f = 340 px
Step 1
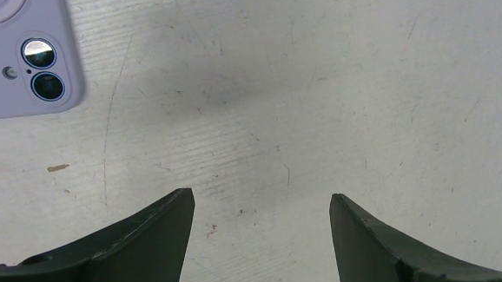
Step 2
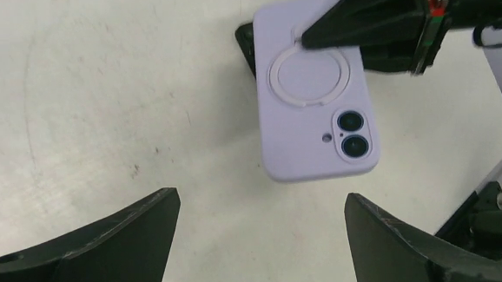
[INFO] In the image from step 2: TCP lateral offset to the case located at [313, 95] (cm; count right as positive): +3.1
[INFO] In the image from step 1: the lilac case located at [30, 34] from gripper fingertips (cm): 15.2
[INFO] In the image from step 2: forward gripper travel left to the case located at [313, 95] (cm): 9.8
